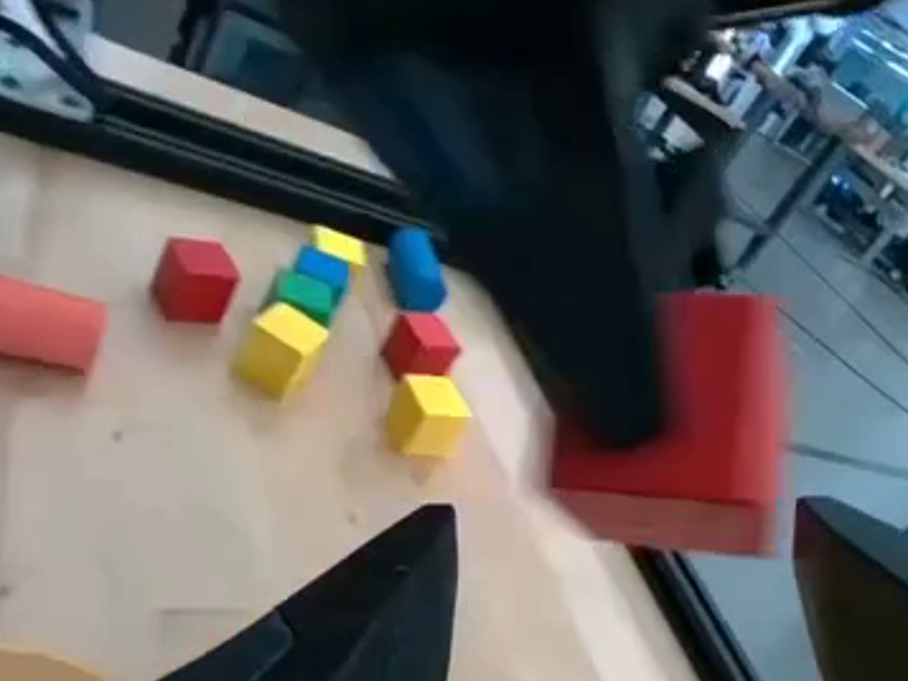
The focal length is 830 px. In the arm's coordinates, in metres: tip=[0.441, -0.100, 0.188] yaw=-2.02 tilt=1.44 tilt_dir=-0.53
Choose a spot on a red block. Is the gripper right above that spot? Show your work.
Red block: at (698, 423)
Where the gripper would land: (617, 528)
Gap right in the picture ≈ 0.003 m
Gap up in the picture ≈ 0.006 m
Picture right, in the arm's axes = (cos(yaw), sin(yaw)) = (cos(-2.02), sin(-2.02)) = (-0.434, -0.901)
Picture up, in the arm's axes = (-sin(yaw), cos(yaw)) = (0.901, -0.434)
Move = gap right * picture right + gap up * picture up = 0.003 * (-0.434, -0.901) + 0.006 * (0.901, -0.434) = (0.004, -0.005) m
Goal = tip + move = (0.441, -0.100) + (0.004, -0.005) = (0.445, -0.105) m
Length of the move = sqrt(0.004^2 + (-0.005)^2) = 0.006 m
Lined up (within 0.02 m)? 0.006 < 0.02, so yes
